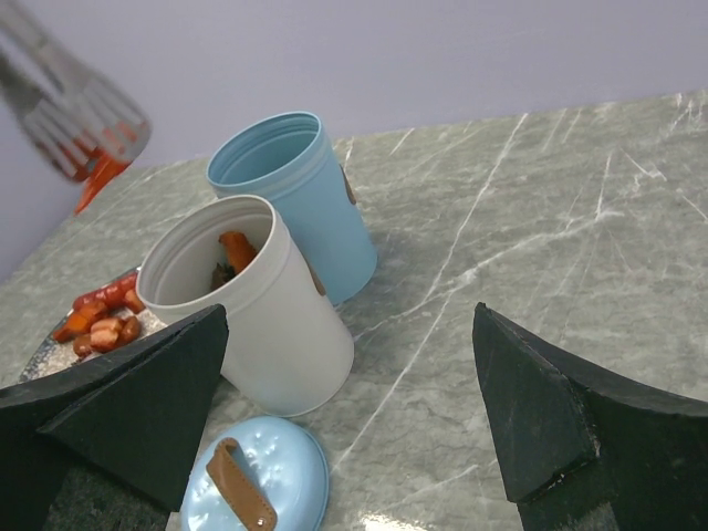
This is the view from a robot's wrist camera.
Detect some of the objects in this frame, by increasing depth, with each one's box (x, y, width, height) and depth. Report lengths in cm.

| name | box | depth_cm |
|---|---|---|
| blue round lid | [181, 416, 148, 115] | 30.8 |
| white canister | [137, 196, 217, 221] | 31.2 |
| blue canister | [207, 112, 170, 192] | 42.9 |
| brown nut | [73, 334, 20, 24] | 46.2 |
| silver tray | [19, 267, 146, 116] | 49.4 |
| red sausage | [72, 272, 65, 39] | 50.8 |

